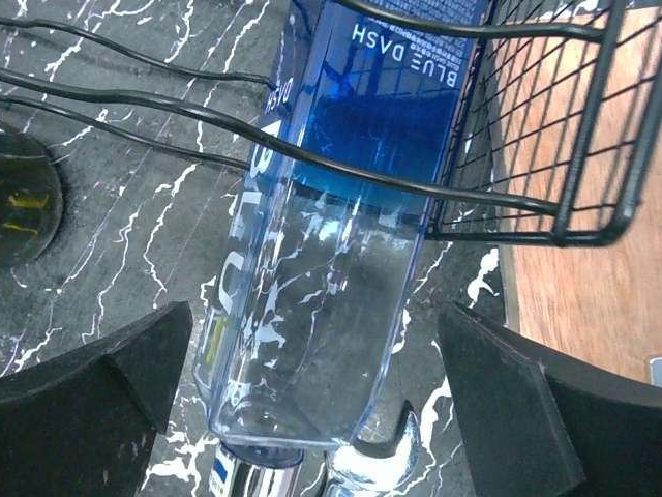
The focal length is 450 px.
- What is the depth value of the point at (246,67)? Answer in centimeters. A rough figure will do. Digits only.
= 22
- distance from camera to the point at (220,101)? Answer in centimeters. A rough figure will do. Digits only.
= 22
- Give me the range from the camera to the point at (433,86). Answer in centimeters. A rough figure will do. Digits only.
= 15
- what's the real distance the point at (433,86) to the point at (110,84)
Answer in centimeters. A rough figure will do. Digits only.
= 16
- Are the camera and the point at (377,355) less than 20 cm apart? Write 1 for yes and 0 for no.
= 1
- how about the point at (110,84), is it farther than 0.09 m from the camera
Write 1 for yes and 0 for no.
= 1
